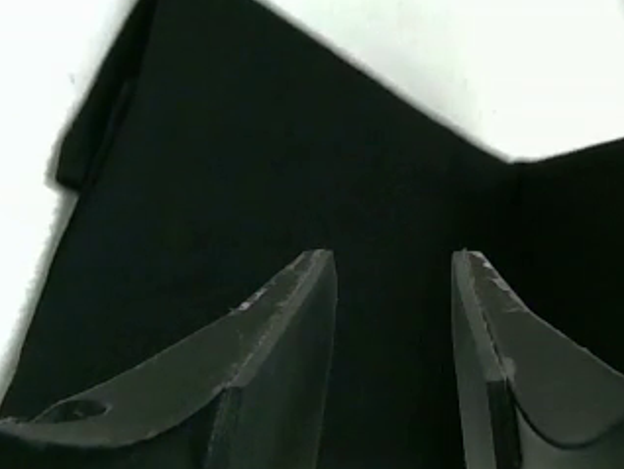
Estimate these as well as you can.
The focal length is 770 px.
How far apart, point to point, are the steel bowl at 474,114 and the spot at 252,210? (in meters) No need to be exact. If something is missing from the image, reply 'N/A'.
N/A

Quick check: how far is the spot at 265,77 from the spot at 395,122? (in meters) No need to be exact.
0.08 metres.

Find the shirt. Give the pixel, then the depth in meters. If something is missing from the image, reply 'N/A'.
311,193, 0.33 metres

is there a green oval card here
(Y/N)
N.

